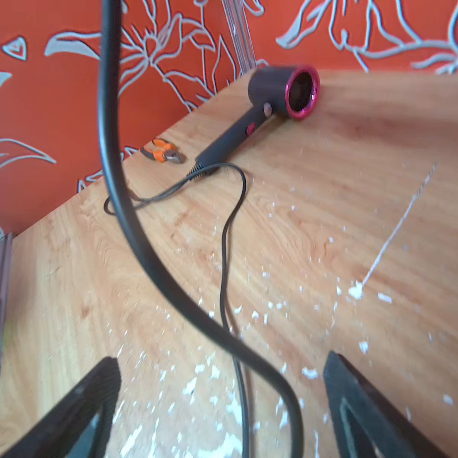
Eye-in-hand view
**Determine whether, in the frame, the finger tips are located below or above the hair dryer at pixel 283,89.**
The finger tips appear below the hair dryer at pixel 283,89 in the frame.

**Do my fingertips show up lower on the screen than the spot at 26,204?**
Yes.

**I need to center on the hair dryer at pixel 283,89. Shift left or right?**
Going by the photo, right.

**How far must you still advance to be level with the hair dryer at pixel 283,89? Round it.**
15 in along the approach axis.

